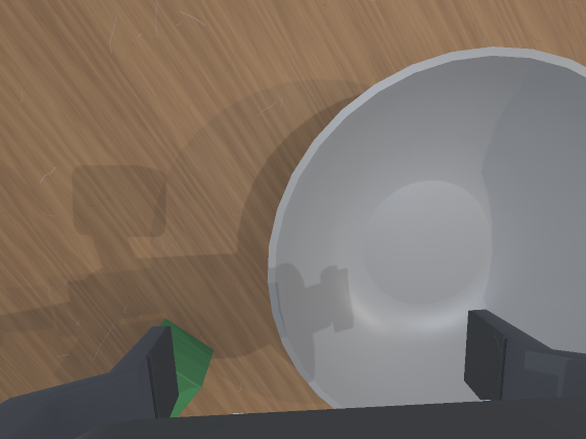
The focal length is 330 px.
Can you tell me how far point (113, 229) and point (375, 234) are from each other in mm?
141

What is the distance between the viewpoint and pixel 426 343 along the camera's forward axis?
0.607ft

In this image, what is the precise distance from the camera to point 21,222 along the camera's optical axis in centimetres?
17.2

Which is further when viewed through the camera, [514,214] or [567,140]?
[514,214]

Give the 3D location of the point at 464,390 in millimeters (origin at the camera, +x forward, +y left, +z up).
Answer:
(171, -88, -88)

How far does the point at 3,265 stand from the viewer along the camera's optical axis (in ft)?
0.576

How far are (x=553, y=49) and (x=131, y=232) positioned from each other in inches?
9.22

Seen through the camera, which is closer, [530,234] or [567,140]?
[567,140]

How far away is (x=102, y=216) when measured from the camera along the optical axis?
174 mm

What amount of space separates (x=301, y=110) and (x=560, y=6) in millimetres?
134

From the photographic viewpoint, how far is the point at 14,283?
6.99 inches

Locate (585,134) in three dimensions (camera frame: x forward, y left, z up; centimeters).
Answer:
(14.7, -12.4, 3.6)

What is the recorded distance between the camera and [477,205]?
17.9 cm

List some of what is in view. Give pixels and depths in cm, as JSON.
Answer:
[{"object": "bowl", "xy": [446, 225], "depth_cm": 18.1}]

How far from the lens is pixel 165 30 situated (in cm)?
16.0

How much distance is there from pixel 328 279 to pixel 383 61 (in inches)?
4.44

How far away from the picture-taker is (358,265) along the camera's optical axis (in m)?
0.181
